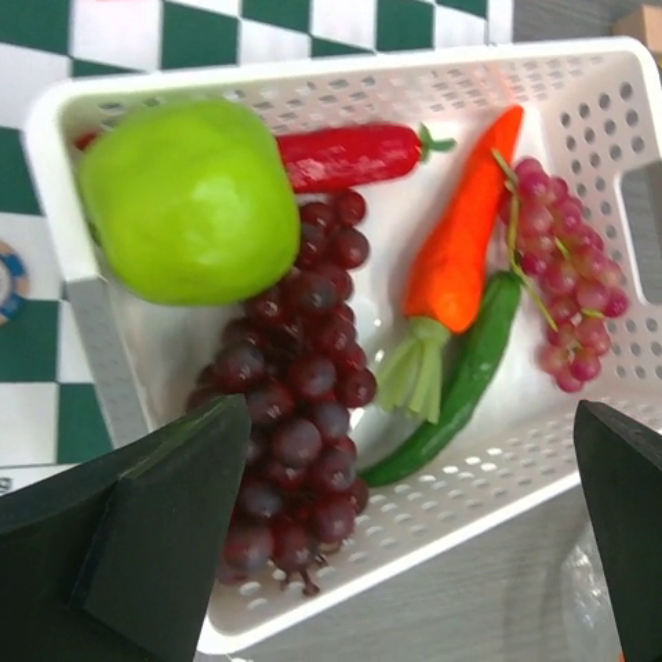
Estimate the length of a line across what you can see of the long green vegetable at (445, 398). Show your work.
True span ≈ 13.3 cm
Opposite edges: (388, 484), (521, 288)
Span in the image = √((521 − 388)² + (484 − 288)²) = 237 px
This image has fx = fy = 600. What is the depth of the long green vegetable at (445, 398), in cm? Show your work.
Depth = focal length × true span / span in the image = 600 × 13.3 / 237 = 33.7 cm
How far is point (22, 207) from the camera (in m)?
0.261
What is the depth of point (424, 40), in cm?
34.9
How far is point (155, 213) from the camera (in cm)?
19.0
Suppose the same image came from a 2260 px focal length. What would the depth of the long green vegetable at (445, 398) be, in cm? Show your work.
Depth = focal length × true span / span in the image = 2260 × 13.3 / 237 = 126.8 cm
